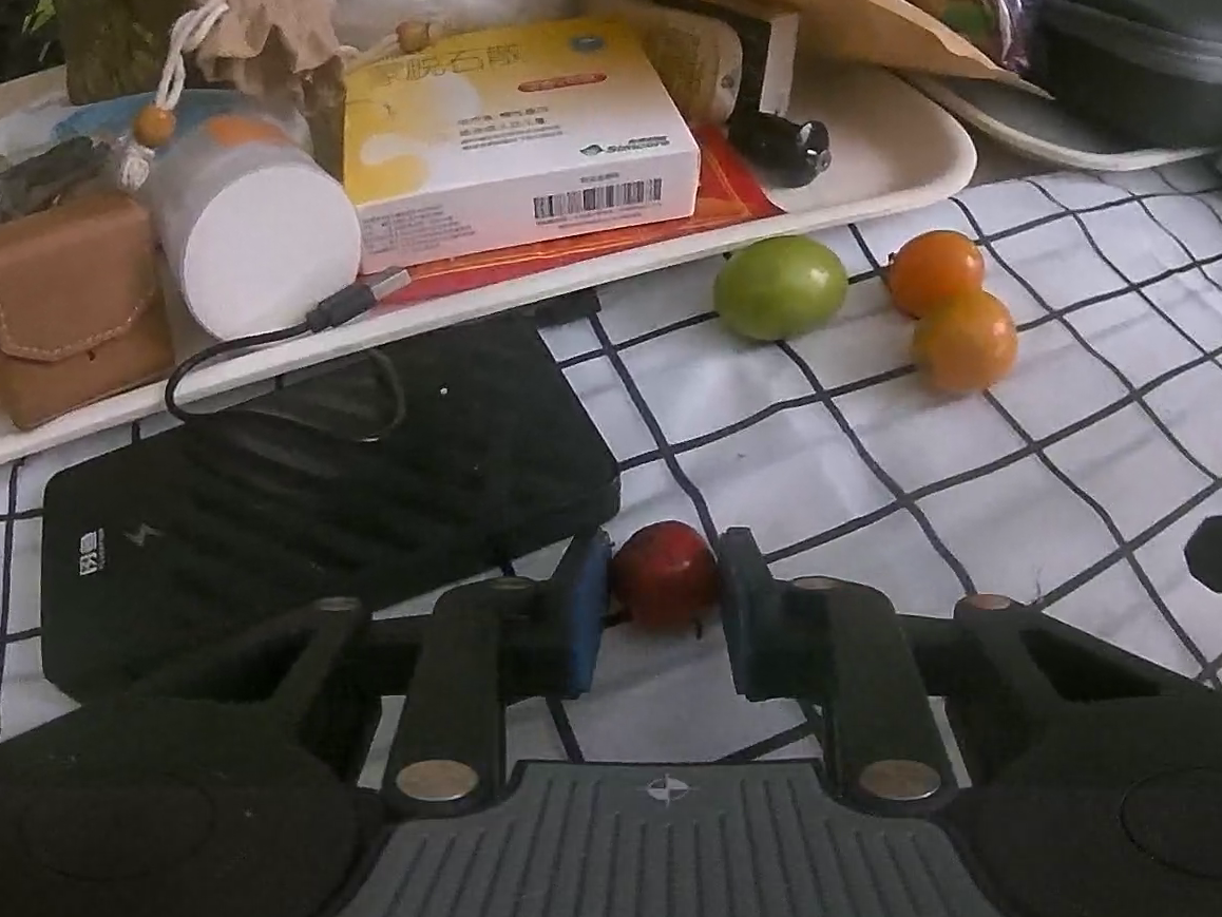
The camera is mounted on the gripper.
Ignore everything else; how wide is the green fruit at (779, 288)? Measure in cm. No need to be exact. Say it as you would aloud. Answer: four centimetres
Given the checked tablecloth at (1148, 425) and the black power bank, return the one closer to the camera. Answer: the black power bank
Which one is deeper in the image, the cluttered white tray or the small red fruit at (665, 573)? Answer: the cluttered white tray
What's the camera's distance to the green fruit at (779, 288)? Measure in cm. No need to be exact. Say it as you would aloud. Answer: twenty-one centimetres
